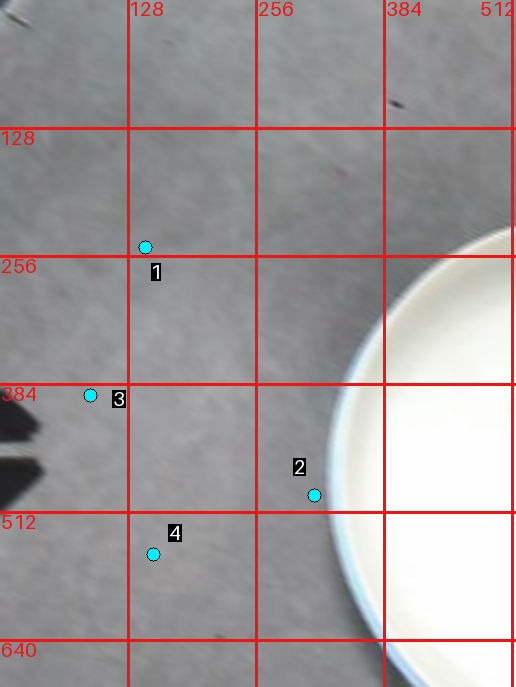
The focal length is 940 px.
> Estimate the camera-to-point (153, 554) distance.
32.5 cm
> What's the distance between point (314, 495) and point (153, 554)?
6.5 cm
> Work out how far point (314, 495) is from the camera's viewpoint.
34.9 cm
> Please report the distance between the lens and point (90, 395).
34.0 cm
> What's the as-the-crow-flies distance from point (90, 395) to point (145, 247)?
6.3 cm
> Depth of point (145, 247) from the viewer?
36.6 cm
